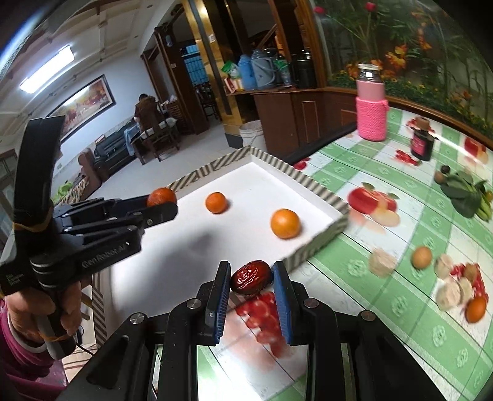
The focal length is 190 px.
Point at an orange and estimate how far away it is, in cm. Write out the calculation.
Position in the image: (285, 221)
Endpoints: (281, 209), (289, 238)
Size in the image = √((289 - 281)² + (238 - 209)²) = 30 px
Physical size ≈ 3.4 cm
Distance from the camera = focal length × physical size / size in the image = 190 × 3.4 / 30 = 21.5 cm
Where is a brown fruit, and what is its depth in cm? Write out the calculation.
Position in the image: (250, 279)
Endpoints: (232, 290), (269, 267)
Size in the image = √((269 - 232)² + (290 - 267)²) = 44 px
Physical size ≈ 2.7 cm
Distance from the camera = focal length × physical size / size in the image = 190 × 2.7 / 44 = 11.7 cm
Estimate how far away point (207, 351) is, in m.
0.155
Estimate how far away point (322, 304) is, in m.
0.075
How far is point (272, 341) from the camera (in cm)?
15.1
